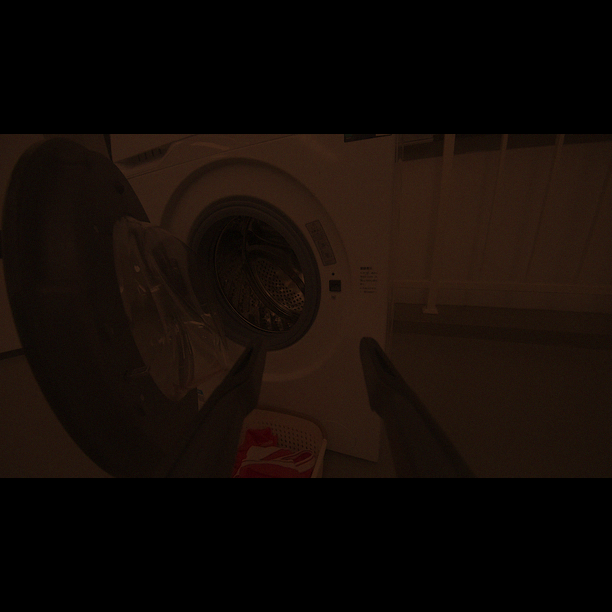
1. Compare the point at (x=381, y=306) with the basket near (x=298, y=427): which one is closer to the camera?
the point at (x=381, y=306)
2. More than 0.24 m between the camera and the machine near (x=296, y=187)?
yes
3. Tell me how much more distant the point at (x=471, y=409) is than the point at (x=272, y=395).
0.121 m
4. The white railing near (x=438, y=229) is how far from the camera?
1.105 m
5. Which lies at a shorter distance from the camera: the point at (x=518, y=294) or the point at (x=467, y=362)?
the point at (x=467, y=362)
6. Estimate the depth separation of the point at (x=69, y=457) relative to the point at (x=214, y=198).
0.220 m
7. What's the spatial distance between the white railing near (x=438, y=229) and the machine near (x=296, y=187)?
0.980 m
